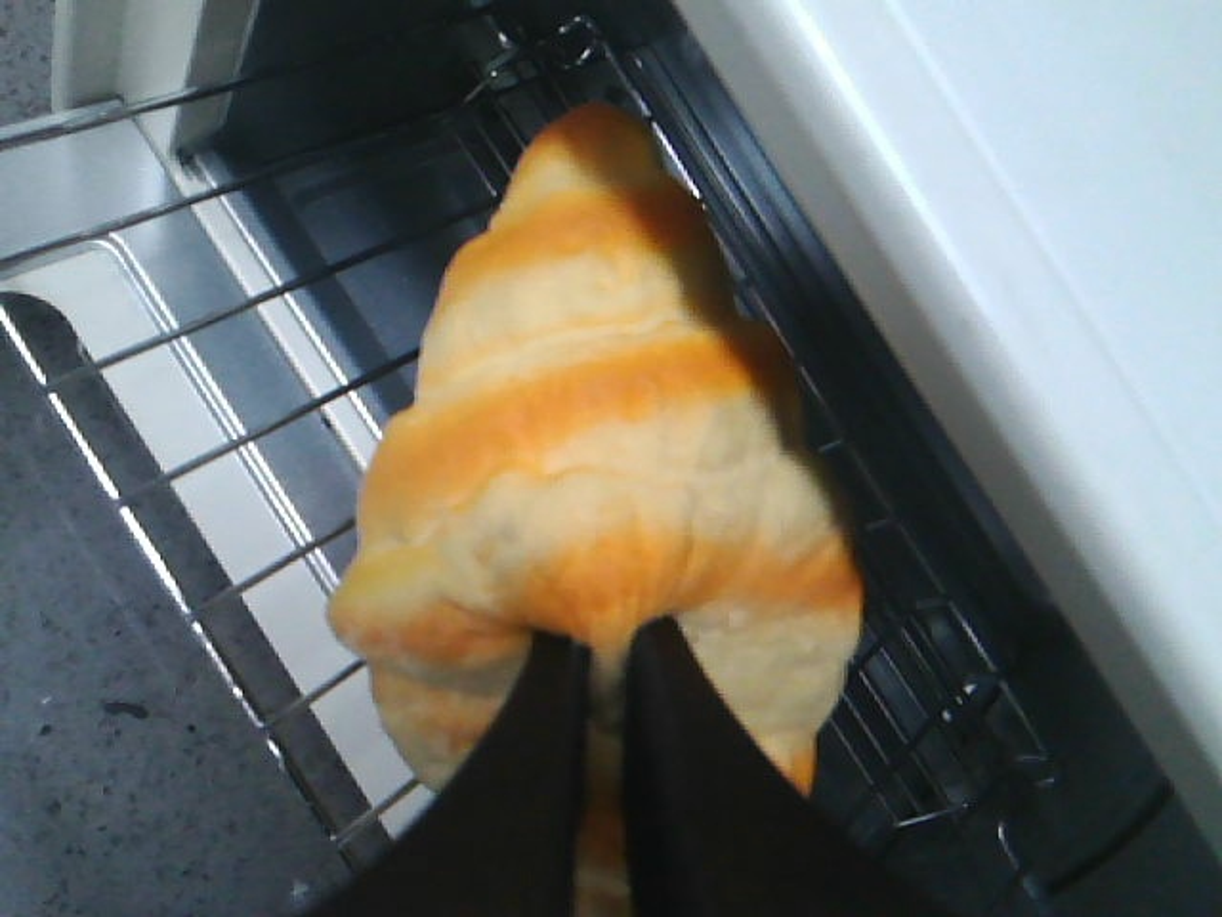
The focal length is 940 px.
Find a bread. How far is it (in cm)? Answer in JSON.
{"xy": [596, 469], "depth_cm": 11.5}
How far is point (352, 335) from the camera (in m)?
0.24
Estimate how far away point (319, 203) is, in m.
0.24
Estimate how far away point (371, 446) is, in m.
0.23
